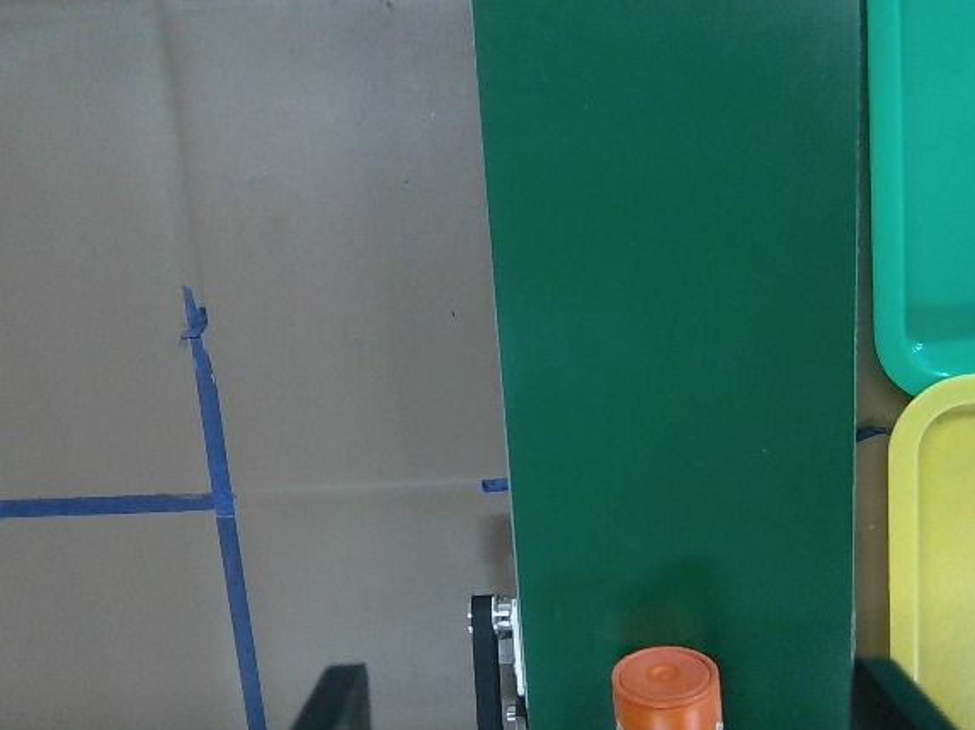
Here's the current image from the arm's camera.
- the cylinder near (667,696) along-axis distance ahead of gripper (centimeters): 14
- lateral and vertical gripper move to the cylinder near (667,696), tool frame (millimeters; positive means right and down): +34, +74
